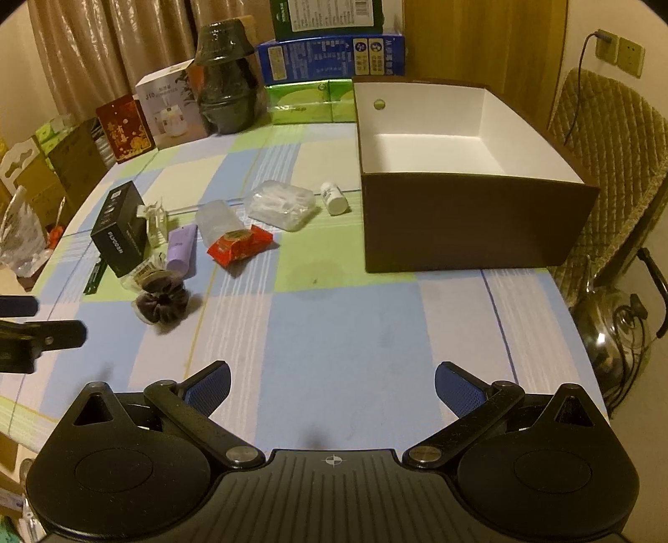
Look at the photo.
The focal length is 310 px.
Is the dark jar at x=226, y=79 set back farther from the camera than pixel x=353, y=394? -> yes
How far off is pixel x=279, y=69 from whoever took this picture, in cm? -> 49.1 cm
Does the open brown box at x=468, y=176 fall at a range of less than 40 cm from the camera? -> yes
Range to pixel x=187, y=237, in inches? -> 14.6 in
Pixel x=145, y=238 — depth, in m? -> 0.400 m
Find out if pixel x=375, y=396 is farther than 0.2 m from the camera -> yes
